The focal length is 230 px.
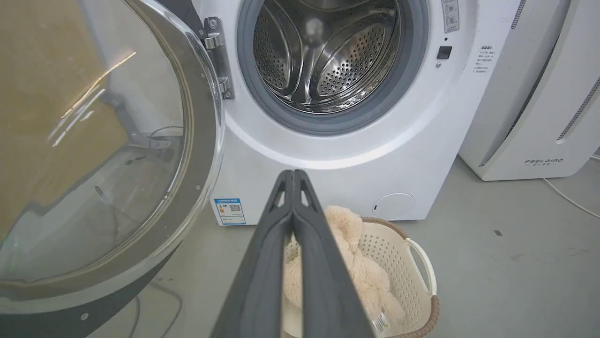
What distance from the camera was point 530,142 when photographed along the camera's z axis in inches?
27.10

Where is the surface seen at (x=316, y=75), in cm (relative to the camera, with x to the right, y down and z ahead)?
(7.1, -30.4, 80.6)

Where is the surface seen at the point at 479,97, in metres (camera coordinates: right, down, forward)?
(0.360, -0.127, 0.437)

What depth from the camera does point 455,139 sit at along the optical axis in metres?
0.495

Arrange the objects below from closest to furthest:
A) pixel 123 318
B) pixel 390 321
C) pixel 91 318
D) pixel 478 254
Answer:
pixel 91 318
pixel 390 321
pixel 123 318
pixel 478 254

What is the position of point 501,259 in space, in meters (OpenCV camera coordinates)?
(0.549, 0.259, 0.582)

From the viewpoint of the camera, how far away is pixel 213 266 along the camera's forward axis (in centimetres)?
60.5

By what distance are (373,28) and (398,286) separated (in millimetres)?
696

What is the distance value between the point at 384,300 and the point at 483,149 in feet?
2.268

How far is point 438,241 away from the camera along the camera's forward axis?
2.086 feet

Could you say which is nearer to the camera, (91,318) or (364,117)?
(91,318)

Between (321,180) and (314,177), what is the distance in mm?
23

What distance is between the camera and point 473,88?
42.5 centimetres

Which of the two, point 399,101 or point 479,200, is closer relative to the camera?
point 399,101

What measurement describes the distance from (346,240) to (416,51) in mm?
392

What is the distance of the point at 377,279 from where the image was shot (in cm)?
44.7

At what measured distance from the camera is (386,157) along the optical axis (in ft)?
1.720

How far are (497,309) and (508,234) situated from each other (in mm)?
259

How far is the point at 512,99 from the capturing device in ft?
2.166

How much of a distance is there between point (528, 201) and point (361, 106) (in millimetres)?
730

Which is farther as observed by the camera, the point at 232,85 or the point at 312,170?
the point at 312,170

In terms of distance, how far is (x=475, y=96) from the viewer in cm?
43.4

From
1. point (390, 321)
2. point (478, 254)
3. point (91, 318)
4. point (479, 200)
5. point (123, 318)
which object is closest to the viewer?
point (91, 318)
